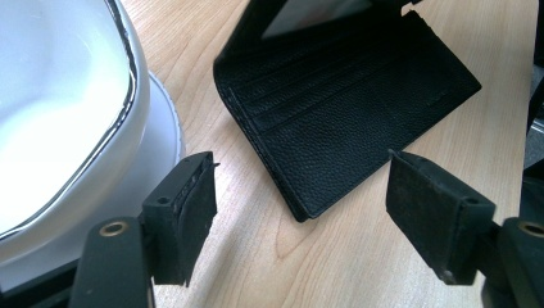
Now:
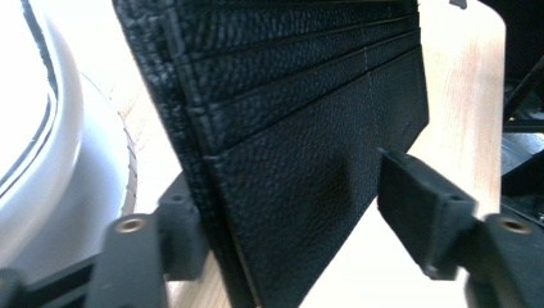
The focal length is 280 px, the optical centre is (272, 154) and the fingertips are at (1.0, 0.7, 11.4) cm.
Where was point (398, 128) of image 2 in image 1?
[421, 104]
